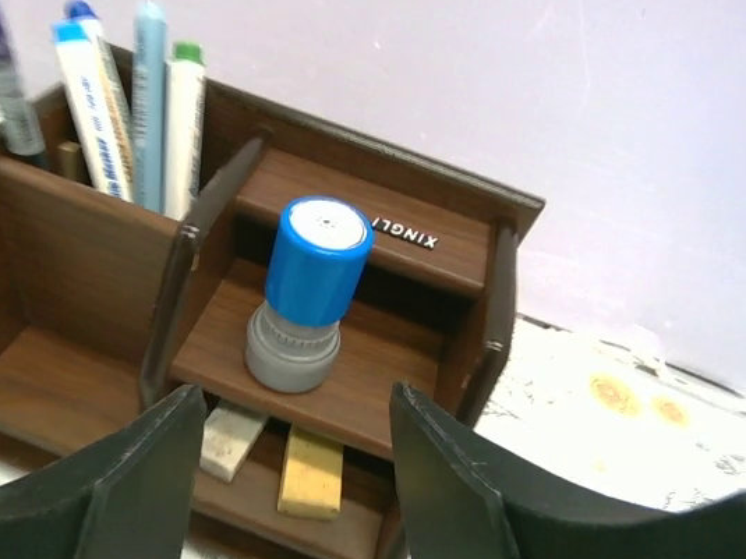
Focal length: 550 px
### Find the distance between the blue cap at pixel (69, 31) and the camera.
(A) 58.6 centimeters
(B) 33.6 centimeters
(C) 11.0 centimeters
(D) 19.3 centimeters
D

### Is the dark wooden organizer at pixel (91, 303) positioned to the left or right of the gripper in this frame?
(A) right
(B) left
B

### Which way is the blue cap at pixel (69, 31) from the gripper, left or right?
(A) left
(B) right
A

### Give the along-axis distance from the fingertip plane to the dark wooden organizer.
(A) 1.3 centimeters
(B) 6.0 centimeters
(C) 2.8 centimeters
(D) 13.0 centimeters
B

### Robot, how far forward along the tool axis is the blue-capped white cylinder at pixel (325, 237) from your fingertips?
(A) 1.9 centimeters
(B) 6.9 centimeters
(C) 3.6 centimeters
C

